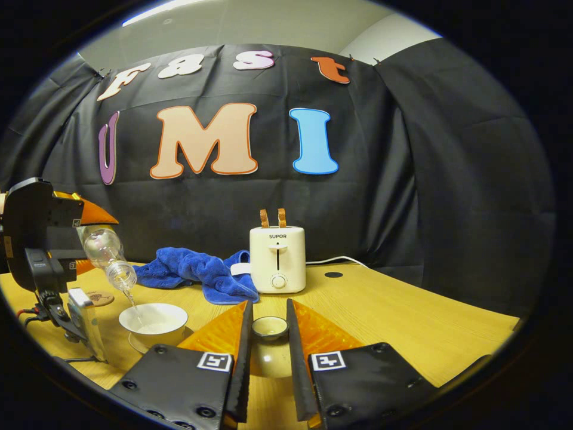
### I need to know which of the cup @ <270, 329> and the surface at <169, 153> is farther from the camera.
I'd go with the surface at <169, 153>.

